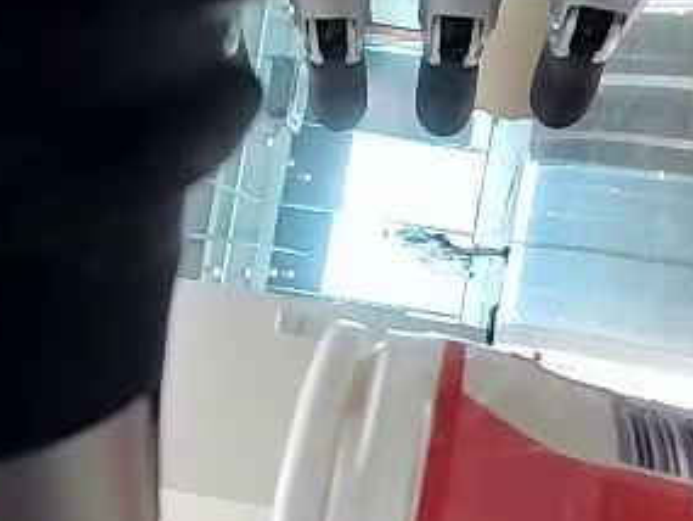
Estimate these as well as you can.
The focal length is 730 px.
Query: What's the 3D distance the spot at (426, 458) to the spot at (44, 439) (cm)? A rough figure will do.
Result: 6 centimetres.
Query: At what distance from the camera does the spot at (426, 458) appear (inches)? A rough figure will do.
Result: 4 inches.
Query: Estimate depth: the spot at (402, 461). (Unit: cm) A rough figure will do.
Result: 11 centimetres.
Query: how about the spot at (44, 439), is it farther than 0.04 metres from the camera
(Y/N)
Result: Y.
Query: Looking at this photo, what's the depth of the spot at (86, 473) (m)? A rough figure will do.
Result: 0.06 metres.
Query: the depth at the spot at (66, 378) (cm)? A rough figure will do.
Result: 6 centimetres.
